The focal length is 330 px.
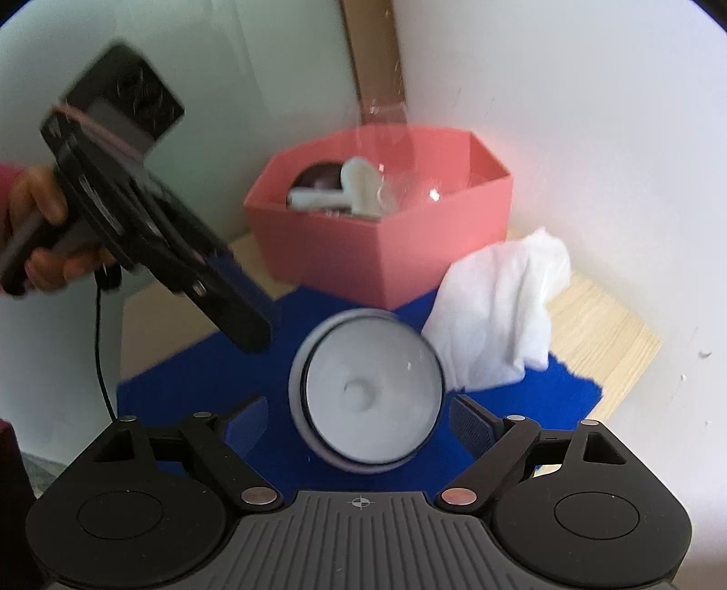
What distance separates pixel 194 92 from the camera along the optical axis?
29.0cm

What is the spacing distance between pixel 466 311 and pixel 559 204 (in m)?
0.170

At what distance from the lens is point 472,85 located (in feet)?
0.987

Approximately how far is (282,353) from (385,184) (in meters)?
0.208

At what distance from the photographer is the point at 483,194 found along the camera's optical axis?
25.0cm

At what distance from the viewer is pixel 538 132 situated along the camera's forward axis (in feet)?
0.877

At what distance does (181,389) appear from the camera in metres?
0.259

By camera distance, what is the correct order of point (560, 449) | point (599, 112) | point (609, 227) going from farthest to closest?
point (609, 227) > point (599, 112) > point (560, 449)

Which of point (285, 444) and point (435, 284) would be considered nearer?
point (285, 444)

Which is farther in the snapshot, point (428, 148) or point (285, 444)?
point (428, 148)

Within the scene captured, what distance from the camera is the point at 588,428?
7.8cm

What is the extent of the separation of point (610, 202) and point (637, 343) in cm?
13.0

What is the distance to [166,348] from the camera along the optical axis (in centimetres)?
29.7

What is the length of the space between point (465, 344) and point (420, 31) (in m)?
0.391

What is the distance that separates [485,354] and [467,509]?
0.652 feet

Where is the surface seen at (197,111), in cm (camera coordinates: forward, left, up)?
(30.7, 19.6, 24.4)

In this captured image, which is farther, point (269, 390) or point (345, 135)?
point (345, 135)

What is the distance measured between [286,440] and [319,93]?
402 mm

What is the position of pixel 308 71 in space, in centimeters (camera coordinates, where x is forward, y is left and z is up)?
(33.7, 6.9, 31.0)

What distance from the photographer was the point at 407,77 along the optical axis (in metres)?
0.377

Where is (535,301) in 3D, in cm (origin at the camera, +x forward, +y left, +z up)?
(22.8, -12.9, 1.2)

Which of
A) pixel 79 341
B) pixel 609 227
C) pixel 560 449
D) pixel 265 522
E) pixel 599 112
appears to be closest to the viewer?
pixel 265 522

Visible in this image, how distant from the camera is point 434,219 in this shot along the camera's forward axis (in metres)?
0.243
